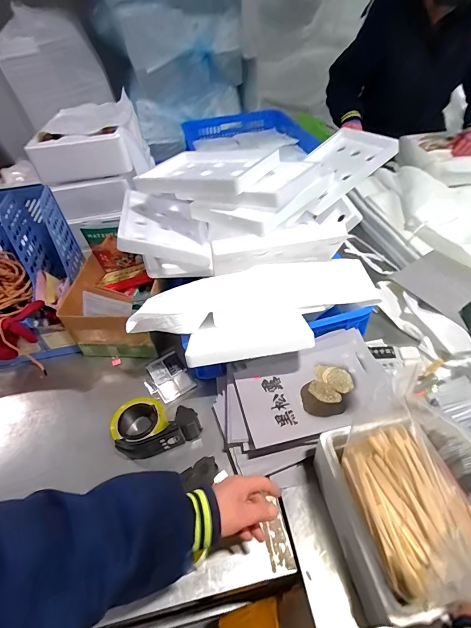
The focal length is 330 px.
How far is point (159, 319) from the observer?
57.5 cm

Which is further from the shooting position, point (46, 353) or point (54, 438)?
point (46, 353)

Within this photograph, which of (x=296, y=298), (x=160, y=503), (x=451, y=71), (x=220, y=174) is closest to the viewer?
(x=160, y=503)

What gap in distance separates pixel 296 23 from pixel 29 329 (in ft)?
5.379

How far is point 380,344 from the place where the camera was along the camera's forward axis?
0.752 meters

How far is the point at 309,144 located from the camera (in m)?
1.200

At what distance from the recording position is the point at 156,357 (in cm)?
78.0

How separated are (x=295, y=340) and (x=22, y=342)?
60.8 cm

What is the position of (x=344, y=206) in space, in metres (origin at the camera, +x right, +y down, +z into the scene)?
(0.267, -0.263, 0.812)

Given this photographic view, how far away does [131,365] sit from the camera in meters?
0.774

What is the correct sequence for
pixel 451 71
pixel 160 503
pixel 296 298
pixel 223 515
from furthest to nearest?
pixel 451 71 → pixel 296 298 → pixel 223 515 → pixel 160 503

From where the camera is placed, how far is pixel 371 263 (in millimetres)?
932

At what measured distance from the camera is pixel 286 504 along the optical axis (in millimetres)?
558

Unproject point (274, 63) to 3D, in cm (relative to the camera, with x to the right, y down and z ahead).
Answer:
(18.6, -119.6, 158.4)

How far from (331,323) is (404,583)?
424 millimetres

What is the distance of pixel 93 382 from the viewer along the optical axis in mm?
757

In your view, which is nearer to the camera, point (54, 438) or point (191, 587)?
point (191, 587)

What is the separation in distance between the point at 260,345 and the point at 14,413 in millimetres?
559

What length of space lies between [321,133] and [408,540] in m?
1.255

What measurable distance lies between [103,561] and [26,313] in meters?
0.618

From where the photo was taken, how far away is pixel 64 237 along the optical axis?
2.698ft

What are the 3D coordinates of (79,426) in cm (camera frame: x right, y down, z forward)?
(-32.1, 23.1, 68.6)

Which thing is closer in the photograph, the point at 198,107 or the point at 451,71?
the point at 451,71
